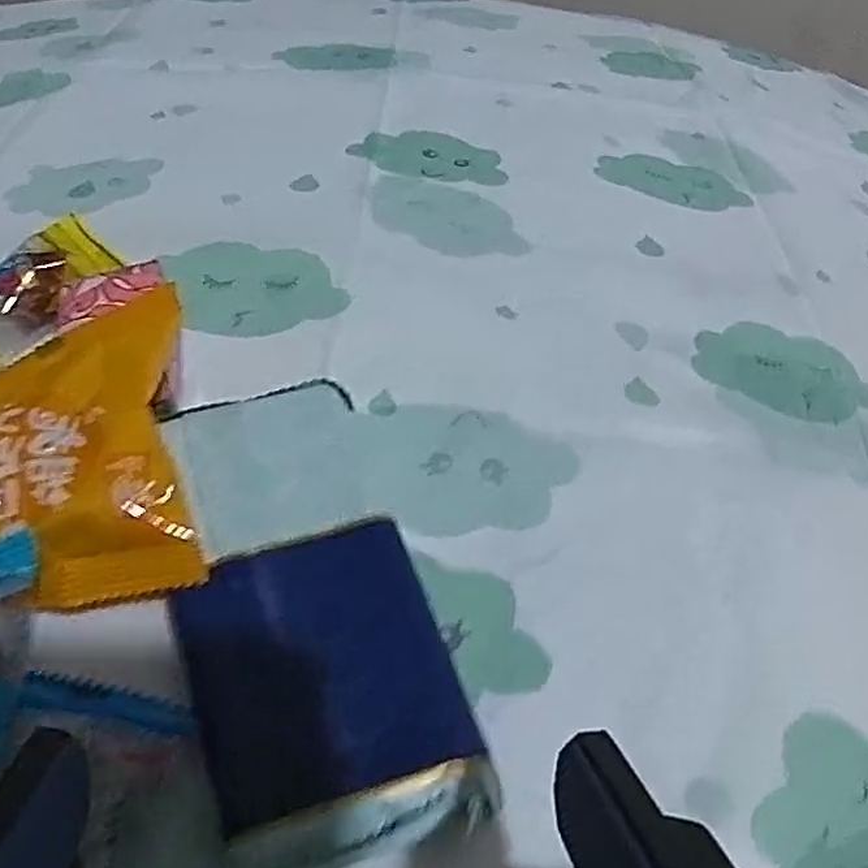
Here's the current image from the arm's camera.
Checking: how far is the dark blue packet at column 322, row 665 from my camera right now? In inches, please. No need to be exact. 6 in
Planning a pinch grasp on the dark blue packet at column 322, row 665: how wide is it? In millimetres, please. 54 mm
